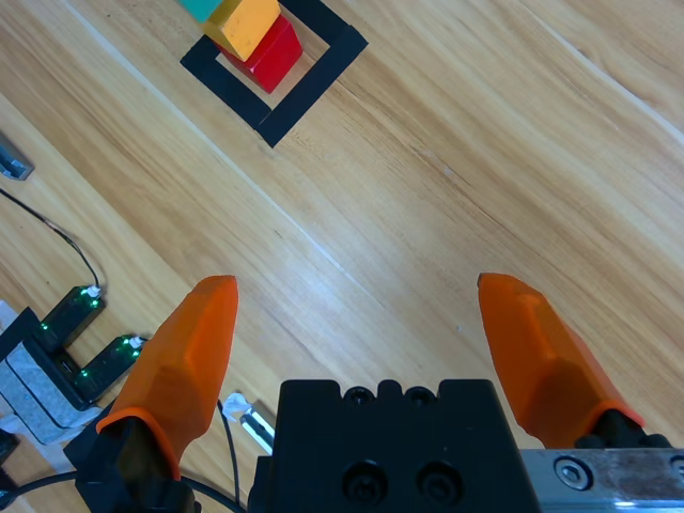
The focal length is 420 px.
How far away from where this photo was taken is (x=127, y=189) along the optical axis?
0.325 meters

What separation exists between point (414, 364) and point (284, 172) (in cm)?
16.7

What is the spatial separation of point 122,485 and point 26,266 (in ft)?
1.124

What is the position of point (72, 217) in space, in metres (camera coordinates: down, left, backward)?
(-0.038, 0.215, -0.331)

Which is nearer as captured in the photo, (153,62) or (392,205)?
(392,205)

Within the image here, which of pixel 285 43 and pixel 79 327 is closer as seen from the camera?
pixel 285 43

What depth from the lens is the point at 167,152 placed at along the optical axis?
0.320m

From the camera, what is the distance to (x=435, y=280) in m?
0.294

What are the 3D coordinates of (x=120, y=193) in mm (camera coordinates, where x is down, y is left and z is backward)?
(-56, 173, -325)

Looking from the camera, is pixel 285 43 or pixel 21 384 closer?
pixel 285 43

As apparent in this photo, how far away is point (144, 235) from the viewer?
12.71 inches

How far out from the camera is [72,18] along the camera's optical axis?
33.1cm

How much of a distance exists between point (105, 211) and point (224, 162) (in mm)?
105

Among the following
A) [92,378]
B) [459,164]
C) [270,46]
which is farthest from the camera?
[92,378]

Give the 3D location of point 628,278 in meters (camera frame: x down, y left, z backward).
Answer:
(0.009, -0.192, -0.277)

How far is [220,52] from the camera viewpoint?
314 millimetres

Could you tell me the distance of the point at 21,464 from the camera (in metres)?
0.338

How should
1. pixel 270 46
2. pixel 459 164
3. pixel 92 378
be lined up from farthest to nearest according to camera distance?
pixel 92 378, pixel 459 164, pixel 270 46

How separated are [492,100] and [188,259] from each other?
248 millimetres

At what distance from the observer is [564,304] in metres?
0.283

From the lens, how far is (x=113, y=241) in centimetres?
32.6

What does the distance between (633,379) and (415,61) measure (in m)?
0.264

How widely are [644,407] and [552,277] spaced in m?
0.105
